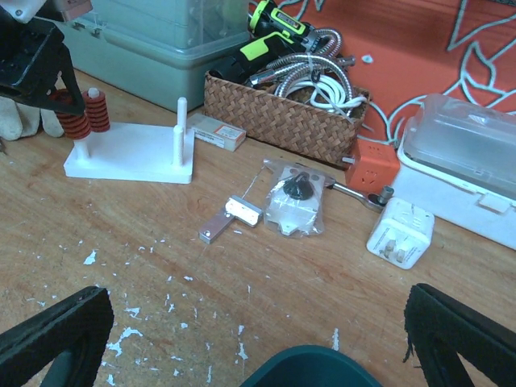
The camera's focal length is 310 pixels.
Question: Suppose you drive the end effector forward by 40cm. Would you still come up short of the white adapter seen at column 400, row 238? Write 1 for yes and 0 for no.
Answer: 0

Question: the wicker basket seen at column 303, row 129 less than 60cm from the end effector fingertips
Write 1 for yes and 0 for no.
Answer: 1

Question: how far to the orange block from the fingertips
Answer: 40.0cm

